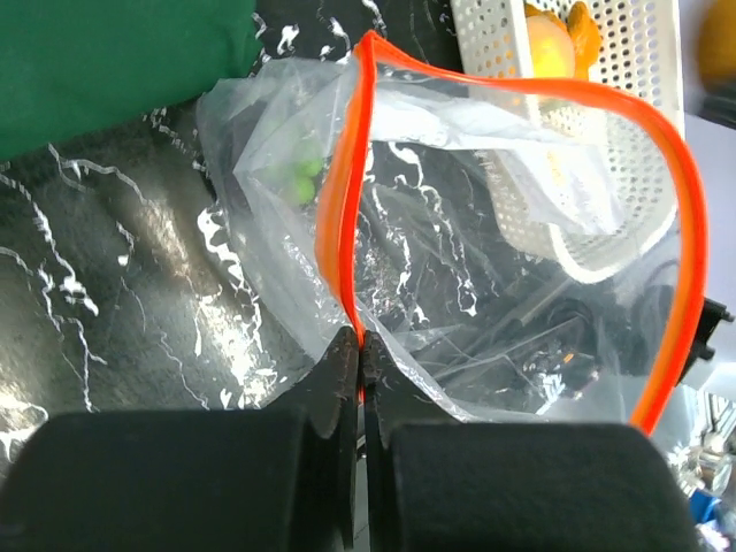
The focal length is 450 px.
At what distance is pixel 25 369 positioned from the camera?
254mm

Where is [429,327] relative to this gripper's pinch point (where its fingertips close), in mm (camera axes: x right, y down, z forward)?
(59, 26, 281)

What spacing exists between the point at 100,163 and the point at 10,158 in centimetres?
4.2

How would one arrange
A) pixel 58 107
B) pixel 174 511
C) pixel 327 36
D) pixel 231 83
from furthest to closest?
1. pixel 327 36
2. pixel 231 83
3. pixel 58 107
4. pixel 174 511

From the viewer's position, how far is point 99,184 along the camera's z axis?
0.263 metres

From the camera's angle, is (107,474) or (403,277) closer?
(107,474)

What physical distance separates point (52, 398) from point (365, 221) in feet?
0.813

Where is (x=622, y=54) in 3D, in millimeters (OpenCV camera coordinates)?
(271, -241, 474)

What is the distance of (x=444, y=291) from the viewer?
435 mm

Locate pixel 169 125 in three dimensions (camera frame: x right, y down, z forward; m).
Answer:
(-0.126, -0.097, 0.280)

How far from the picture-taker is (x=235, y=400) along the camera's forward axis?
32.5cm

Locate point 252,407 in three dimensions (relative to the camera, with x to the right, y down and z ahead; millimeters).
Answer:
(-87, 95, 333)

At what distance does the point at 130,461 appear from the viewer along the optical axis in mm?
32

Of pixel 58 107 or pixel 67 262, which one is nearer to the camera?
pixel 58 107

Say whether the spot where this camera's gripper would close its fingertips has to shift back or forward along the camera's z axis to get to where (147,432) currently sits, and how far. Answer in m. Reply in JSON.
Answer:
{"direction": "back", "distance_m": 0.116}

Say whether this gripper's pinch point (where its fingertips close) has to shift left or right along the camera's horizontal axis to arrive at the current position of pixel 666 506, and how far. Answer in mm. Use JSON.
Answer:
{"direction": "right", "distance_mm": 23}

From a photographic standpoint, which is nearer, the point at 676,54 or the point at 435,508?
the point at 435,508

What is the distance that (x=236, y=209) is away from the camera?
30.9 centimetres

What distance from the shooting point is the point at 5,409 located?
0.251 meters

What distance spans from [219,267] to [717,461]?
2.877 ft

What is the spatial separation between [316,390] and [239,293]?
0.790ft

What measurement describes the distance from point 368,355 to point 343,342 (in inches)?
0.51

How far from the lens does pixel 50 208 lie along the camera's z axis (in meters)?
0.252

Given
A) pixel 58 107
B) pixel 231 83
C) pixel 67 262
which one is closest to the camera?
pixel 58 107

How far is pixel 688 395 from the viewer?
76.9cm

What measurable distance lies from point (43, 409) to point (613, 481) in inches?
12.48

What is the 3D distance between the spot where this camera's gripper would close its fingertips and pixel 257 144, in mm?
200
